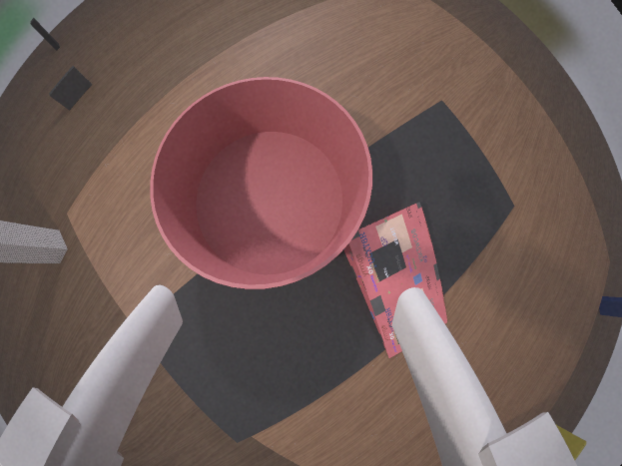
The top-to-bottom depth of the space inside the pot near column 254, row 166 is 4.1 in.
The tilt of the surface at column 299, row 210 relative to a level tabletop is 0 degrees.
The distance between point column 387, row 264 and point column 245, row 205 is 7.2 in.
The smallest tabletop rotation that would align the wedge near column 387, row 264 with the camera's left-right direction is 66 degrees.
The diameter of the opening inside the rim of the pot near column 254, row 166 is 7.3 in.
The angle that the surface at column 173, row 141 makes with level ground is 90 degrees.
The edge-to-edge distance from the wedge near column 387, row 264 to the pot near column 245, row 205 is 0.2 in.
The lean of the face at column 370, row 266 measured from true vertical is 77 degrees.
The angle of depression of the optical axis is 83 degrees.
